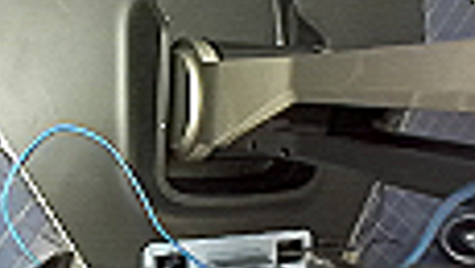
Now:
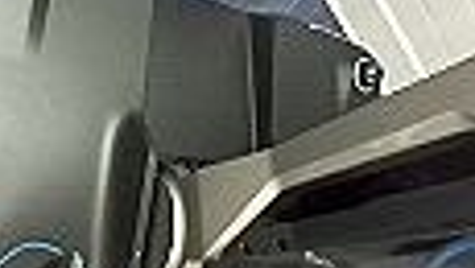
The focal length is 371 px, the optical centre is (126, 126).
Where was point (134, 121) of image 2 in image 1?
[146, 5]
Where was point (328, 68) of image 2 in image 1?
out of view
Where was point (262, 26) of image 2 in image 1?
out of view
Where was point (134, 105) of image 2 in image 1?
out of view
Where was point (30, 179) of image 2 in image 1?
[51, 69]
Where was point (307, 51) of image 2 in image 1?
out of view
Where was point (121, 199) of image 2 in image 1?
[137, 82]
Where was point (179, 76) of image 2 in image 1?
out of view
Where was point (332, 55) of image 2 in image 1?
out of view
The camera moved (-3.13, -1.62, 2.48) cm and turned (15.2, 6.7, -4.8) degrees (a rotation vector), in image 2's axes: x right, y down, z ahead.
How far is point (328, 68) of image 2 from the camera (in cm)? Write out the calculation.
Same point in image 1: out of view, so can't triangulate
Depth by eye ≈ 57.1 cm
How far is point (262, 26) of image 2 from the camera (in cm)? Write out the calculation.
Same point in image 1: out of view, so can't triangulate
Depth by eye ≈ 55.6 cm
